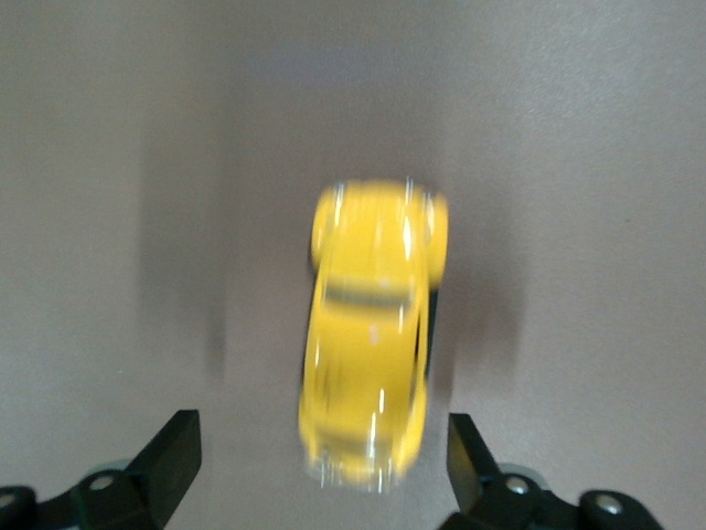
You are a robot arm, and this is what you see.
Query: I'd like to know which is nearer the camera: the yellow beetle car at (372, 337) or the surface at (557, 197).
Result: The yellow beetle car at (372, 337) is closer to the camera.
Query: When you look at this picture and think about how far things are from the camera, which would you say is nearer, the surface at (279, 127) or the surface at (374, 308)?
Result: The surface at (374, 308) is in front.
Query: How much distance separates the camera from the surface at (590, 301)?
Result: Roughly 15.6 cm from the viewpoint.
Query: From the camera, how far is the surface at (557, 205)?
Result: Close to 15.6 cm.
Query: Please tell me the depth of the surface at (457, 281) as seen from the camera.
Result: It's 16.3 cm away.
Query: depth of the surface at (587, 472)
Result: I'd estimate 16.1 cm.
